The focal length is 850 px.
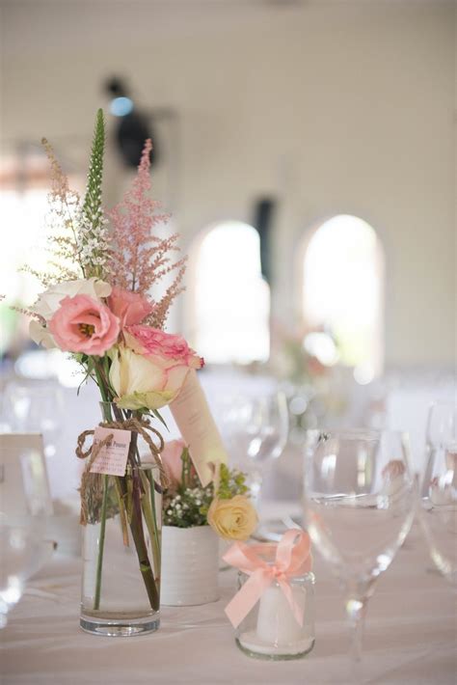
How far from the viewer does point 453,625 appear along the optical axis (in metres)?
0.89

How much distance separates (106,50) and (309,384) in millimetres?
6861

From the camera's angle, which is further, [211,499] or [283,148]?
[283,148]

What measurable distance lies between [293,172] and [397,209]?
1.12 meters

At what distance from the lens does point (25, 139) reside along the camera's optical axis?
374 inches

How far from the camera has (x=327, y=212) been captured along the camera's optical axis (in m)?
8.59

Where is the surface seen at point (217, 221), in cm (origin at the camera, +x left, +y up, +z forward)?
(12, 126, 884)

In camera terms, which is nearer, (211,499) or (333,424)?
(211,499)

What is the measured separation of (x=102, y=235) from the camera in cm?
83

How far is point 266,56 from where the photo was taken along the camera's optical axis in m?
8.76

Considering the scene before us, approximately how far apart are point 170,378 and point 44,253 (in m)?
0.20

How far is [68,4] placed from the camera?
8.23 meters

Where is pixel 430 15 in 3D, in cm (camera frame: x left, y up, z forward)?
(-201, 325, 844)

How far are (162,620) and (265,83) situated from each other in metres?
8.44

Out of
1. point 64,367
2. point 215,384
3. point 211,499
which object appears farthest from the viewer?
point 64,367

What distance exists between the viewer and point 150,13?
328 inches

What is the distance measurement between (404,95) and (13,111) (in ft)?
14.1

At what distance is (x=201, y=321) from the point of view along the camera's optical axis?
917 cm

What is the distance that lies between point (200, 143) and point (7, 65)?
2.45 metres

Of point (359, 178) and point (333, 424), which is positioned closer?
point (333, 424)

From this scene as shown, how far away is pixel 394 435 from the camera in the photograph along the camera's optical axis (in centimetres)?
74

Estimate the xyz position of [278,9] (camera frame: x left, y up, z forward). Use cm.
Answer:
(-48, 322, 819)

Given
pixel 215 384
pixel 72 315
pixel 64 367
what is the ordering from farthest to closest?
1. pixel 64 367
2. pixel 215 384
3. pixel 72 315
